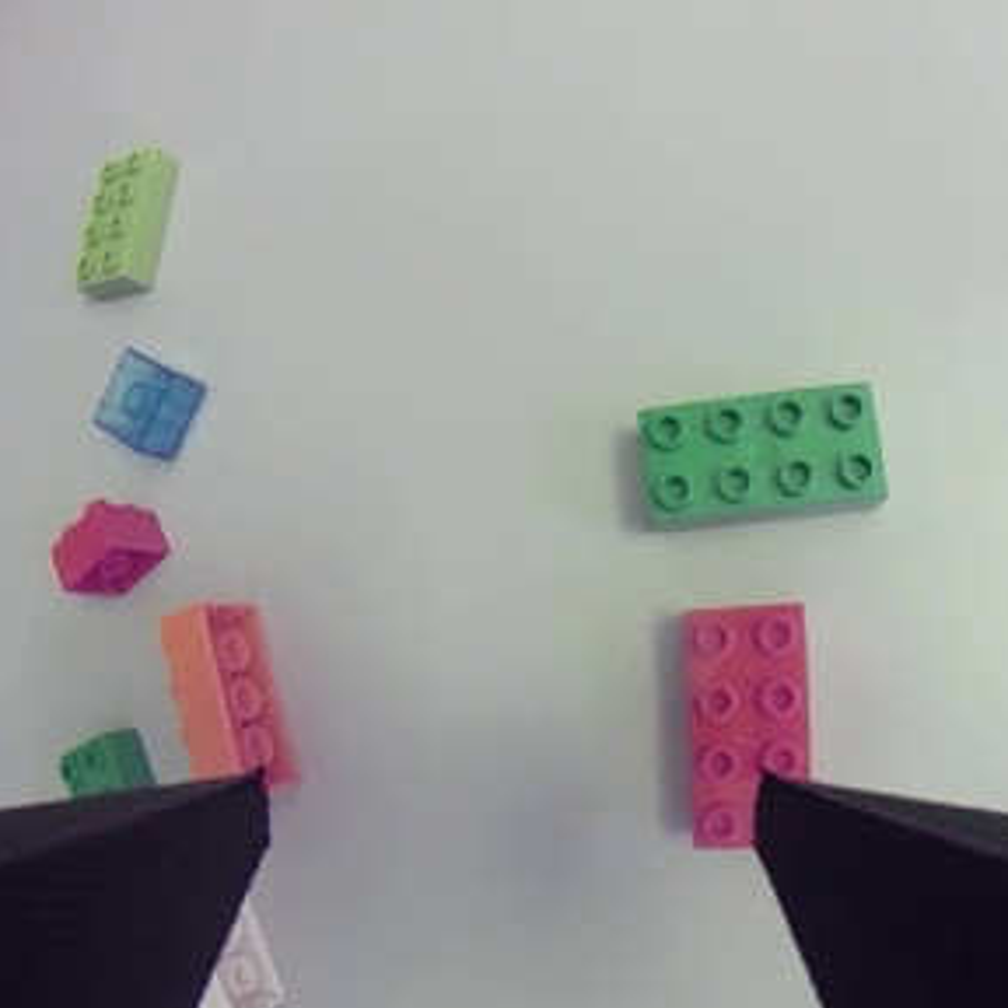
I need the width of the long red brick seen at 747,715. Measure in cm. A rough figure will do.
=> 3 centimetres, roughly.
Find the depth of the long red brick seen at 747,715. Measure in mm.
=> It's roughly 194 millimetres from the lens.
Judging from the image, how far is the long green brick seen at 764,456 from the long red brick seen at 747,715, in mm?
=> approx 66 millimetres
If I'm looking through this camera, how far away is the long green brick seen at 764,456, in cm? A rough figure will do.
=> Around 20 centimetres.
